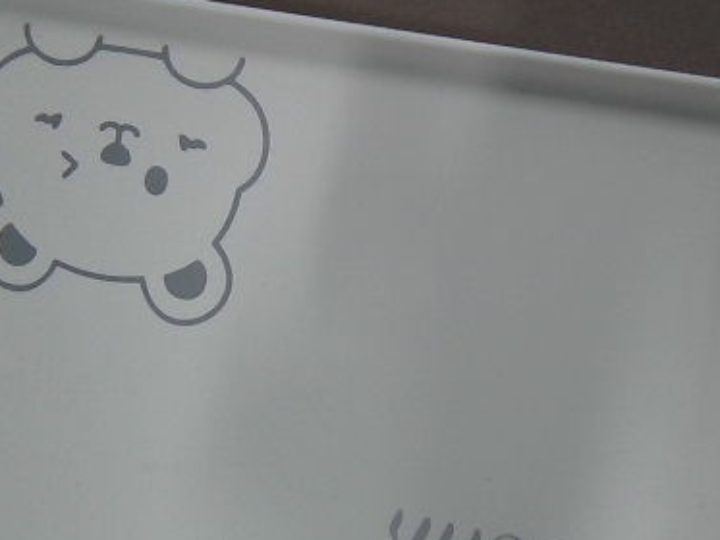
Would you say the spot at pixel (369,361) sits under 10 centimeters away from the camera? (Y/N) N
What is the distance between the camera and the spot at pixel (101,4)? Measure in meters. 0.299 meters
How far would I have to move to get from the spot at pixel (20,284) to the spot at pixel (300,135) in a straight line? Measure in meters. 0.110 meters
